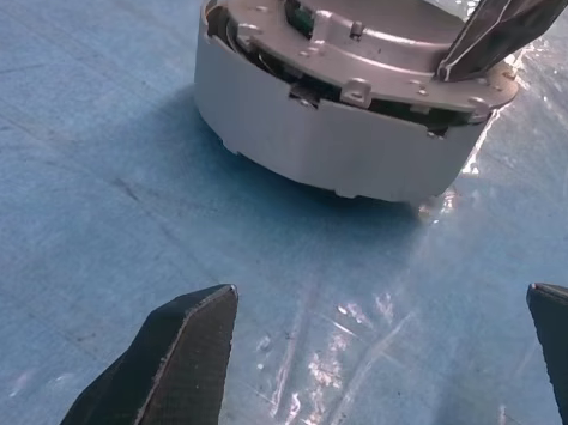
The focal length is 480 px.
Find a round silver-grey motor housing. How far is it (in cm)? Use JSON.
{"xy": [318, 85], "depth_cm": 12.2}
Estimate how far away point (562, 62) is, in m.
0.329
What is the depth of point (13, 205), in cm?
11.4
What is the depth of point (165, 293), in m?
0.112
